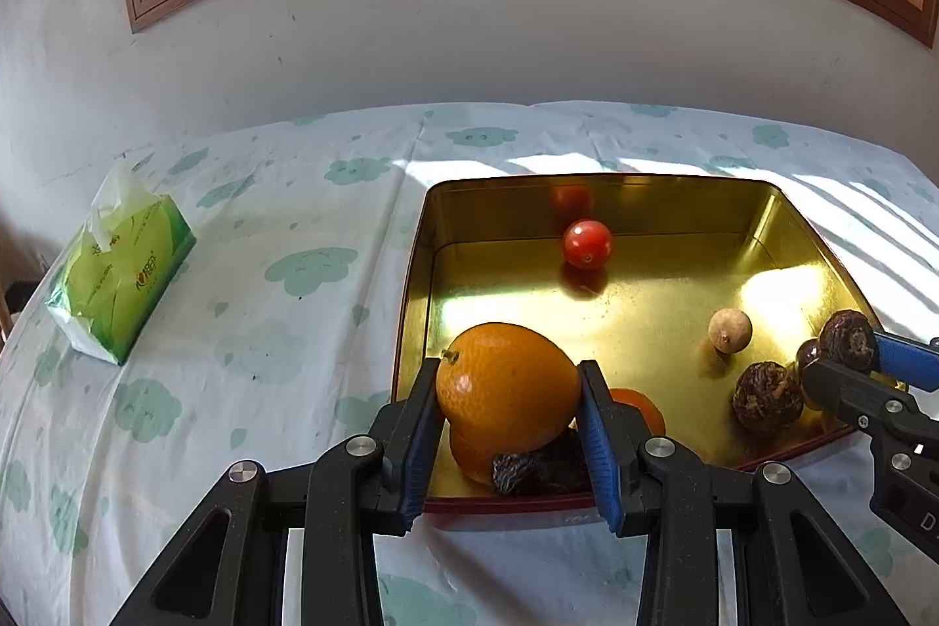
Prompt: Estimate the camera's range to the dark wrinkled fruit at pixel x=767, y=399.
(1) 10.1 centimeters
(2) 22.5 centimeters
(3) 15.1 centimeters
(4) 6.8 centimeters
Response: 3

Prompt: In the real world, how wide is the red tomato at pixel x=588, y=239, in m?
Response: 0.029 meters

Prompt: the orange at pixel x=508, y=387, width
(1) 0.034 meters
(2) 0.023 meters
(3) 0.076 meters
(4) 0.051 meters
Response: 1

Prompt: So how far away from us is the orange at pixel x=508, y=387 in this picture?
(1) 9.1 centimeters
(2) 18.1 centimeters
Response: 1

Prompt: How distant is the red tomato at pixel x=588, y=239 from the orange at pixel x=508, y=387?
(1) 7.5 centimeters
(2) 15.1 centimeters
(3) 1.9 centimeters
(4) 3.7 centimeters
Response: 2

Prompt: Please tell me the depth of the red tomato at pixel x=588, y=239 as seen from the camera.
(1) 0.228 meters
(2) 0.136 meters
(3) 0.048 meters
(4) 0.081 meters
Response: 1

